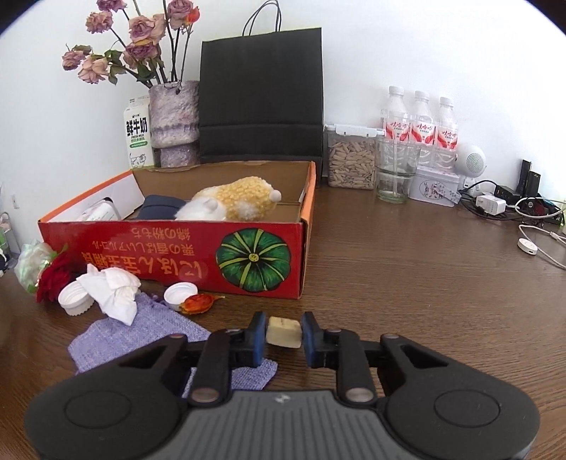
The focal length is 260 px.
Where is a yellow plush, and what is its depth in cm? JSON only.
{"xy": [248, 198], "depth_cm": 27.8}
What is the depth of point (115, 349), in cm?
15.5
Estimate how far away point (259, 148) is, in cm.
48.5
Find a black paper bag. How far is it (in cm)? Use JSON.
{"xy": [260, 98], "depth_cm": 43.7}
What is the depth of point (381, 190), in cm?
44.0
